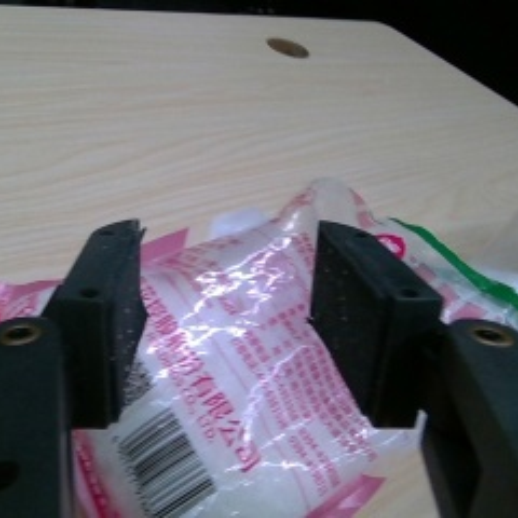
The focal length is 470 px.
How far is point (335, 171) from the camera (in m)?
0.36
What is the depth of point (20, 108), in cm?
31.9
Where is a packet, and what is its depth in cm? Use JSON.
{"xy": [240, 439], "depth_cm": 14.7}
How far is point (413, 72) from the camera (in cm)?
56.1
